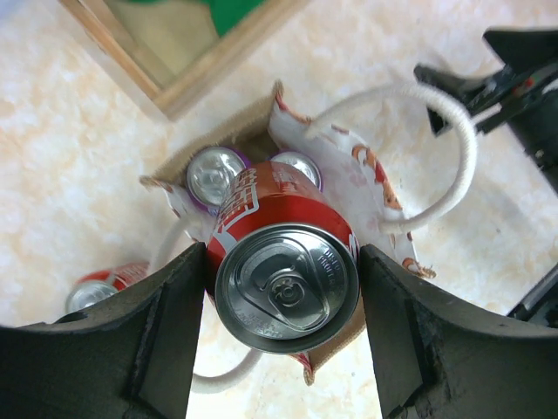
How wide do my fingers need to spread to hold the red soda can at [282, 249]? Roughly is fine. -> 57 millimeters
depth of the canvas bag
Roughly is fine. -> It's 319 millimeters away.
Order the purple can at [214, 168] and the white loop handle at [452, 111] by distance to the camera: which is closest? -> Closer: the white loop handle
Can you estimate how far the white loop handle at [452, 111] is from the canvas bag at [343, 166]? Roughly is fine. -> I get 137 millimeters.
